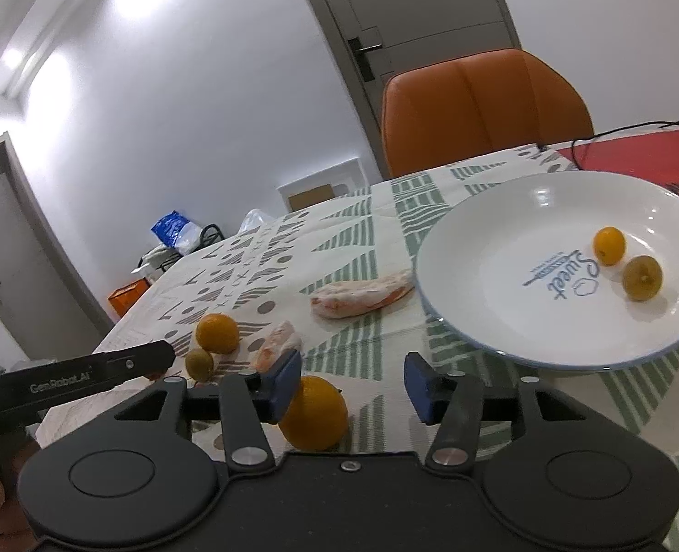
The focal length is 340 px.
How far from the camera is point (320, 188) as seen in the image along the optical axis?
1745 millimetres

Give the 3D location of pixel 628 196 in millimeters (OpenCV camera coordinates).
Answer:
(221, -61, 185)

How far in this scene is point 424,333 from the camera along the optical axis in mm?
213

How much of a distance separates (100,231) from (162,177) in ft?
2.679

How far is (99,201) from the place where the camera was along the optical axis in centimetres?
198.3

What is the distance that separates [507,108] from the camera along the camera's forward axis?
2.058ft

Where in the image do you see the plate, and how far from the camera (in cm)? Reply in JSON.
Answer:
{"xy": [478, 267], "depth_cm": 23.2}

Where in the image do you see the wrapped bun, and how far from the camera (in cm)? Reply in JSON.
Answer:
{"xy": [359, 297], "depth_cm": 24.9}

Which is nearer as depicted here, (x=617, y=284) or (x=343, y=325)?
(x=617, y=284)

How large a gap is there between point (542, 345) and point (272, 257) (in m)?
0.326

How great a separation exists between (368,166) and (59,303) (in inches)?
99.91

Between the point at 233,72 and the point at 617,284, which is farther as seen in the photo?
the point at 233,72

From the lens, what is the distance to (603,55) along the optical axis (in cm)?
64.0

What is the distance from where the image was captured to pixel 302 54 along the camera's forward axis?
1.407m

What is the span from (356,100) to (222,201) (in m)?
0.956

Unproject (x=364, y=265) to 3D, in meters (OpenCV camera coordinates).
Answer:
(0.023, -0.009, 0.310)

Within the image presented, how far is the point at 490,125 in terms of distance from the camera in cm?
65.8

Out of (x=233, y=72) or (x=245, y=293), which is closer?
(x=245, y=293)

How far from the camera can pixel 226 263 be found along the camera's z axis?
489 millimetres
